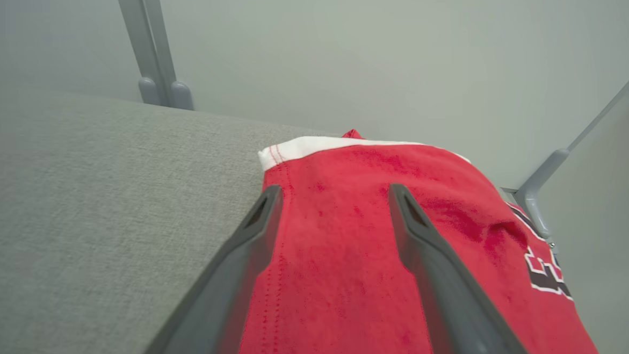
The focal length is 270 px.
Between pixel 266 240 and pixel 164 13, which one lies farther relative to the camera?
pixel 164 13

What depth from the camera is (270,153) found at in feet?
0.666

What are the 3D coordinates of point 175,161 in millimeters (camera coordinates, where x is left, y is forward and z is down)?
(125, 243, -14)

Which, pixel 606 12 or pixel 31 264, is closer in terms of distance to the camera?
pixel 31 264

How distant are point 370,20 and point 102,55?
1.833ft

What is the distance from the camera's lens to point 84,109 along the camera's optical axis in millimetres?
288

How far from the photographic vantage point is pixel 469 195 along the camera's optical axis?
169 millimetres

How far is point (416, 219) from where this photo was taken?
0.298ft

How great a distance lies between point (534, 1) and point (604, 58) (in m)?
0.217

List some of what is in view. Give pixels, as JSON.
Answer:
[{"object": "garment", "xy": [346, 278]}]

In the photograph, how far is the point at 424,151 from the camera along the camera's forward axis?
19.3 cm

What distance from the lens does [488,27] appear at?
0.468 metres

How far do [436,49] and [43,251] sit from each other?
61.1cm

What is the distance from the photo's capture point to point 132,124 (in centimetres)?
27.9

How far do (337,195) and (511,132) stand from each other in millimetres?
670

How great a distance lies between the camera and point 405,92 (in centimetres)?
57.1

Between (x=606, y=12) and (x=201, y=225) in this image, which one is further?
(x=606, y=12)

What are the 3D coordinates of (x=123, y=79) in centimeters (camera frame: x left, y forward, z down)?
(42.6, 59.1, -21.7)
